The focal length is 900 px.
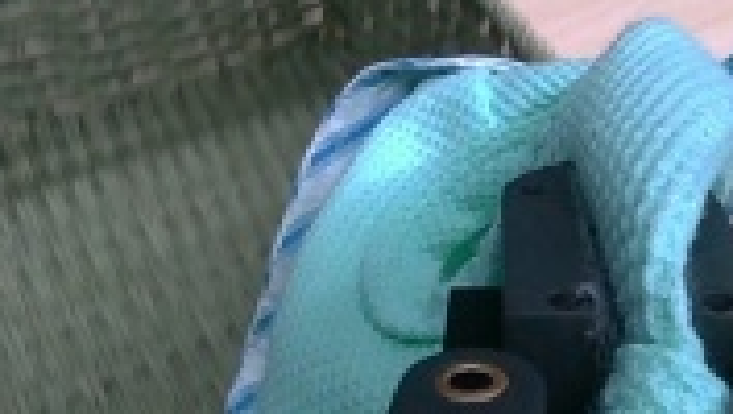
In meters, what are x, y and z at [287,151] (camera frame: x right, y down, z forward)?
(-0.029, -0.022, 0.361)

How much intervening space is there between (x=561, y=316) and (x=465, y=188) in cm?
6.9

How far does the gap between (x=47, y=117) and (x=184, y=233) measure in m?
0.074

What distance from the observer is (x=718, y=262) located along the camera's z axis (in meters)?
0.086

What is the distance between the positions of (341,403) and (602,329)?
0.057m

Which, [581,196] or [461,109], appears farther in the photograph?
[461,109]

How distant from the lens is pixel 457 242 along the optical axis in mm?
140

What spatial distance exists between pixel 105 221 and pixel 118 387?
0.065m

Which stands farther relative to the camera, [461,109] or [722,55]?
[722,55]

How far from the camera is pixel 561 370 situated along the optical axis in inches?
3.15

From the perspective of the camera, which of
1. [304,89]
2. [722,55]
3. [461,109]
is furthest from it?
[722,55]

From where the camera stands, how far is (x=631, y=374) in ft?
0.253

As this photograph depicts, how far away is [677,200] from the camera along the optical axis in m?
0.091

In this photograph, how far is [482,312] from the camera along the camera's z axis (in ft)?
0.300

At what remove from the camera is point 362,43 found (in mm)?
359

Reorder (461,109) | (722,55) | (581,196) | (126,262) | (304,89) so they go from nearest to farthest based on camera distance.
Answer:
(581,196) → (461,109) → (126,262) → (304,89) → (722,55)

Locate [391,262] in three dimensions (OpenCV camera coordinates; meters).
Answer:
(0.004, 0.009, 0.142)

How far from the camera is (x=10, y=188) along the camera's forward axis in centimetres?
34.8

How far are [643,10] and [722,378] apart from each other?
378mm

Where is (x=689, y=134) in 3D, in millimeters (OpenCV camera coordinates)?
(38, -8, 100)

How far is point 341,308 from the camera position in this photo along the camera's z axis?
0.142 meters

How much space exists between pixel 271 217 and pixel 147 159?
5.4 cm

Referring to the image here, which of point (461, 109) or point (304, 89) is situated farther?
point (304, 89)
